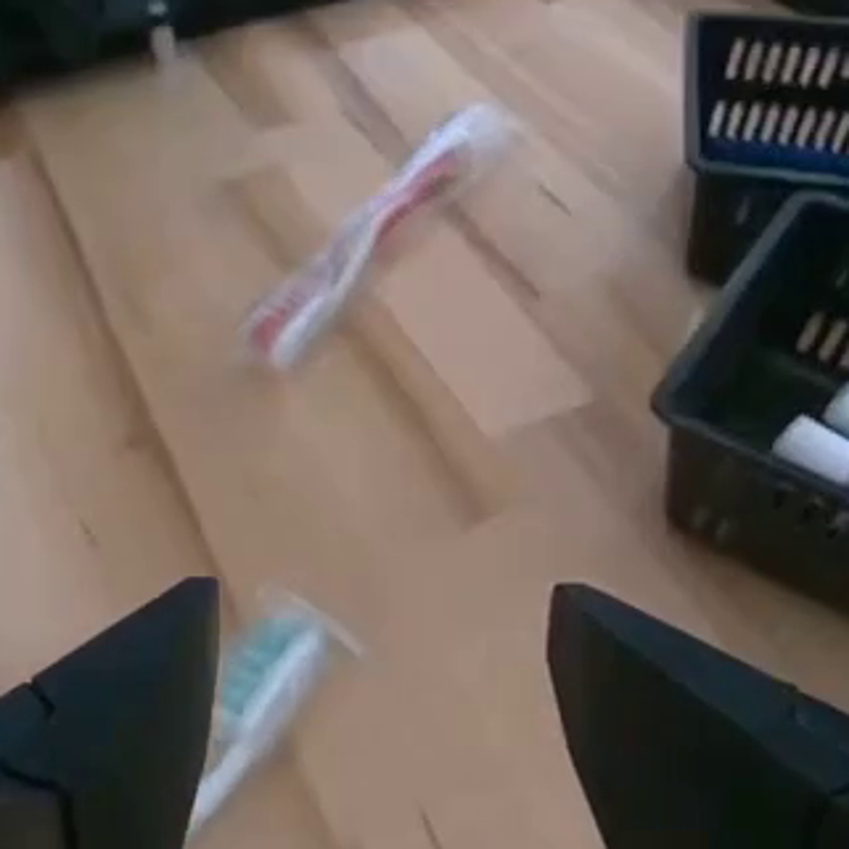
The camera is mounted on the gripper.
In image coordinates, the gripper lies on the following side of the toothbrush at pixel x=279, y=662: right.
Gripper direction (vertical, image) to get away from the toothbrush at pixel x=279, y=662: up.
